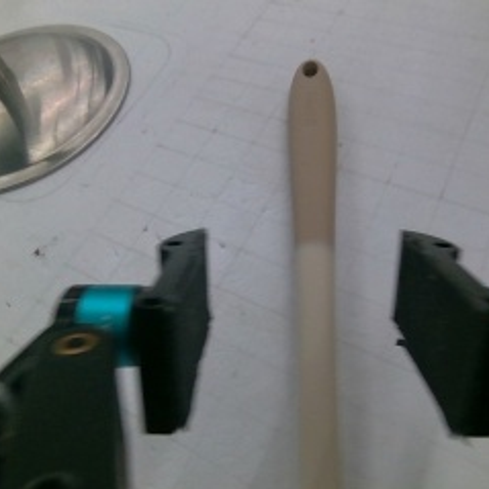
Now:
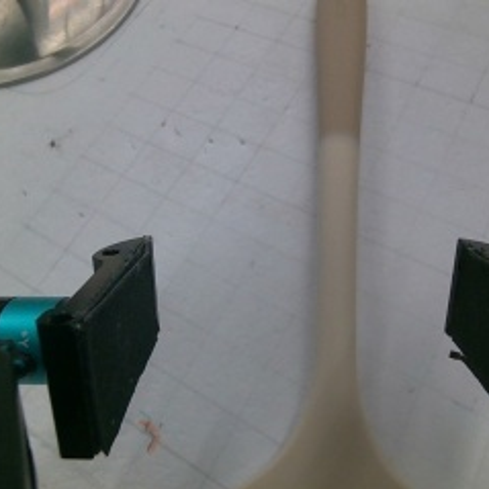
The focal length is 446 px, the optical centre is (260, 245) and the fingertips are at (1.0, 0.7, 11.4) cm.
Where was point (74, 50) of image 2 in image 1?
[61, 156]
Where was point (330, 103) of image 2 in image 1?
[305, 204]
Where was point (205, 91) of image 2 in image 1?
[186, 194]
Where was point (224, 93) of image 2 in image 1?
[203, 196]
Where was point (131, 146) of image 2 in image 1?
[115, 253]
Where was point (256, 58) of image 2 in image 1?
[234, 160]
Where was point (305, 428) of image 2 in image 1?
out of view
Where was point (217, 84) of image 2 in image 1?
[197, 188]
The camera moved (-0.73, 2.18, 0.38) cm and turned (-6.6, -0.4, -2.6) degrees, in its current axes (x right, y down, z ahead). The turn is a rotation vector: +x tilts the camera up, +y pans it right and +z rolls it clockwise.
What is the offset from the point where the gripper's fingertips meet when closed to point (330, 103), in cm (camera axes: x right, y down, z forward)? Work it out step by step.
Same point in image 1: (305, 204)
Lens distortion: small
With the camera's turn undone = (305, 204) rotated by (6.6, 0.4, 2.6) degrees = (312, 154)
Parallax in y = 154 - 103 = 51 px
Pixels from centre = 154 - 245 = -91 px
Depth = (focal length · move down - pixels from centre · move ahead) / parallax = (446 · 2.18 - (-91) · 0.38) / 51 = (972.28 - (-34.58)) / 51 = 1006.86 / 51 = 19.7 cm
Right of the camera = (x - centre x) · depth / focal length = (330 - 260) · 19.7 / 446 = 3.1 cm
Down from the camera = (y - centre y) · depth / focal length = (103 - 245) · 19.7 / 446 = -6.3 cm
From the fingertips = (right, down, depth) - fingertips = (3.1, -6.3, 19.7) - (1.0, 0.7, 11.4) = (2.1, -7.0, 8.3) cm
Between the fingers? no
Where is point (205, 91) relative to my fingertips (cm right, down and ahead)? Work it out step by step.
Same point in image 1: (186, 194)
Lens distortion: small
With the camera's turn undone = (186, 194) rotated by (6.6, 0.4, 2.6) degrees = (191, 138)
Parallax in y = 138 - 91 = 47 px
Pixels from centre = 138 - 245 = -107 px
Depth = (focal length · move down - pixels from centre · move ahead) / parallax = (446 · 2.18 - (-107) · 0.38) / 47 = (972.28 - (-40.66)) / 47 = 1012.94 / 47 = 21.6 cm
Right of the camera = (x - centre x) · depth / focal length = (205 - 260) · 21.6 / 446 = -2.7 cm
Down from the camera = (y - centre y) · depth / focal length = (91 - 245) · 21.6 / 446 = -7.5 cm
From the fingertips = (right, down, depth) - fingertips = (-2.7, -7.5, 21.6) - (1.0, 0.7, 11.4) = (-3.7, -8.2, 10.2) cm
Between the fingers? no
